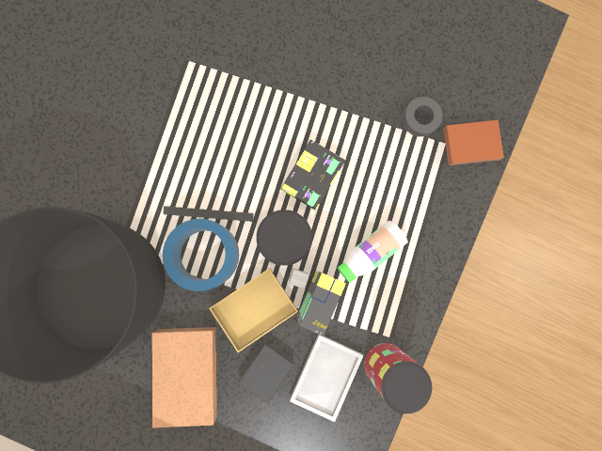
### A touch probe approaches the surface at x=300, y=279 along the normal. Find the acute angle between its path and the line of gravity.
0°

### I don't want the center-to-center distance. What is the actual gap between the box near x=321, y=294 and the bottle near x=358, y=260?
1 cm

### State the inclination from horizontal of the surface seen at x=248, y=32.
0°

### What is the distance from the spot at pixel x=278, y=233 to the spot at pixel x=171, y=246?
16 cm

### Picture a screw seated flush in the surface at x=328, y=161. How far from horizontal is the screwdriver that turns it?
90°

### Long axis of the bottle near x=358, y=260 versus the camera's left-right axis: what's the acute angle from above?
38°

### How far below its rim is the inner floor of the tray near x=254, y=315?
2 cm

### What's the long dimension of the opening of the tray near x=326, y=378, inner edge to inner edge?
10 cm

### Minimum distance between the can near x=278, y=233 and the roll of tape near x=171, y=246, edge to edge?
3 cm

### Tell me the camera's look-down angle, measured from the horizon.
85°

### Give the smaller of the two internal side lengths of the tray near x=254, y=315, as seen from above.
8 cm

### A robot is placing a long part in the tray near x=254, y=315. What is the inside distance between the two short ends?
10 cm

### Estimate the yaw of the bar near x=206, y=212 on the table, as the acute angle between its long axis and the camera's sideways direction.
5°

